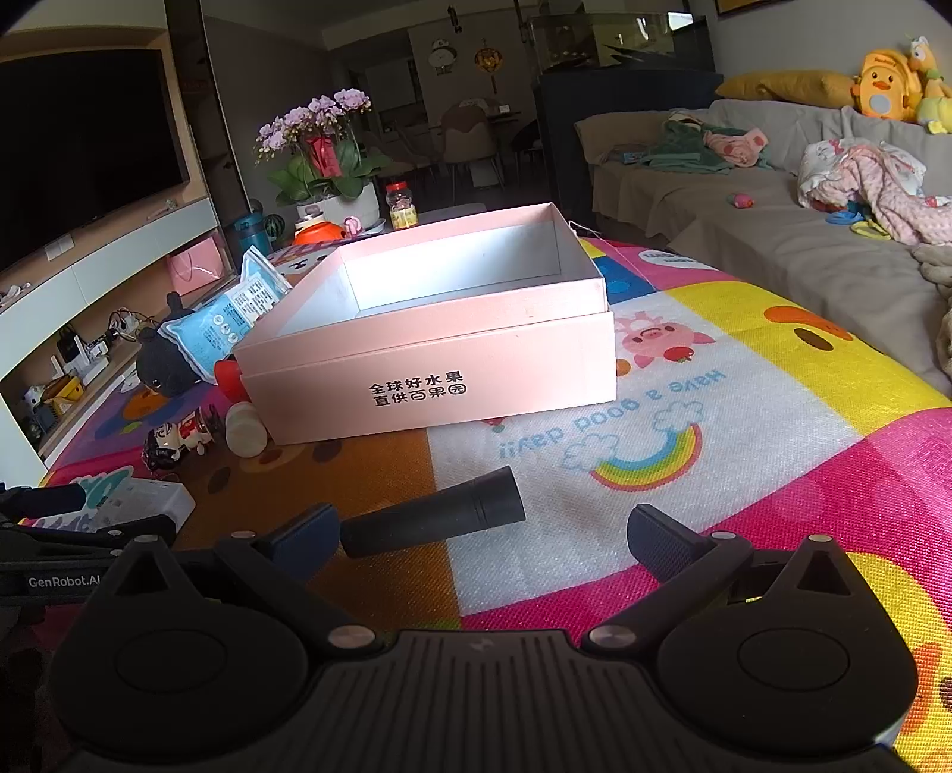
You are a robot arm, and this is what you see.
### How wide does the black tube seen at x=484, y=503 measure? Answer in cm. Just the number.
1.7

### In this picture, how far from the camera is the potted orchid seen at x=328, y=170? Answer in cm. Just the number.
113.8

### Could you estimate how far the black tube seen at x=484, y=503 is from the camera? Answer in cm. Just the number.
14.6

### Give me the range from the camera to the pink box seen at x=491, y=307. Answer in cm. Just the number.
19.7

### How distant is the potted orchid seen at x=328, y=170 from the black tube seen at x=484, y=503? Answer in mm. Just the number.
1310

